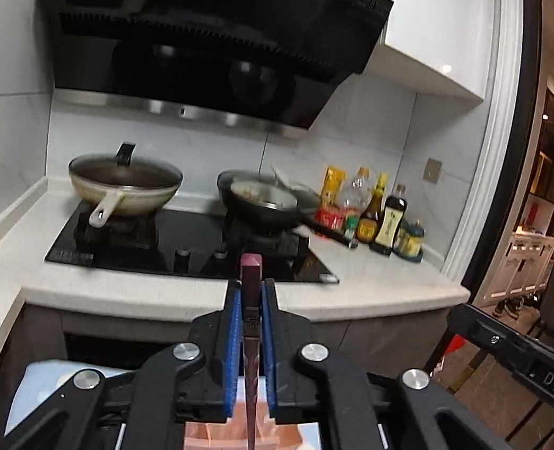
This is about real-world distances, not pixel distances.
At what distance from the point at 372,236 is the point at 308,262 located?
0.379 m

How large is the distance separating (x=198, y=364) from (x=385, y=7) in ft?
3.032

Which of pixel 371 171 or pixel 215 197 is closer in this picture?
pixel 215 197

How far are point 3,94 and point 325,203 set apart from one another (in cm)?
114.4

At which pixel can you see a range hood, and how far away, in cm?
(208, 28), 67.0 cm

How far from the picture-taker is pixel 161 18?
62.2 centimetres

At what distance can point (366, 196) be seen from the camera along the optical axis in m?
1.292

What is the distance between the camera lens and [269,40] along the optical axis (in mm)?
724

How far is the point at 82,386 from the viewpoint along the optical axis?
58 millimetres

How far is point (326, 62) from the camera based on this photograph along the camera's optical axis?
2.611 feet

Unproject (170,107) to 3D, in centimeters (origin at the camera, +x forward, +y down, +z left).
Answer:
(95.5, -37.2, 33.9)

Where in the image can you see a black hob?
[187,245]

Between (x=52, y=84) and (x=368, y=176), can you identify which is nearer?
(x=52, y=84)

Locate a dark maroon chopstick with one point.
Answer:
[250,389]

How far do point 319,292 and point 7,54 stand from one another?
3.158 ft

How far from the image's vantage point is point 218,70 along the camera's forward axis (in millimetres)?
884

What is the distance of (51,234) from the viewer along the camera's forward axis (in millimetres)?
705

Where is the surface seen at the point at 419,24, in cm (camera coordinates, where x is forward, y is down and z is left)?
(76.9, -58.3, -43.9)

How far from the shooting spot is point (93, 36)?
0.688m

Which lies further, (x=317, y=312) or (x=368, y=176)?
(x=368, y=176)
